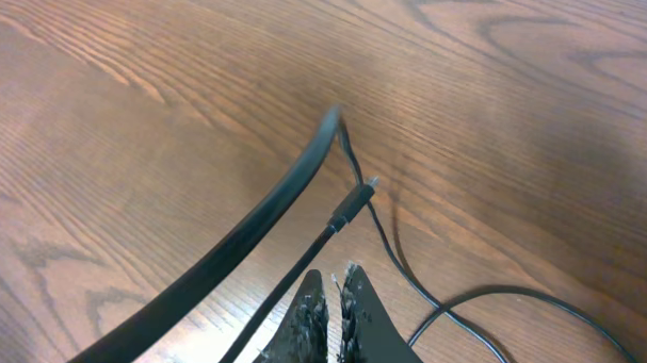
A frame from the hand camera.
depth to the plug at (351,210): 0.336 metres
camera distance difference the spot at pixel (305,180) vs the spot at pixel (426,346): 0.057 metres
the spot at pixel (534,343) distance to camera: 0.286 metres
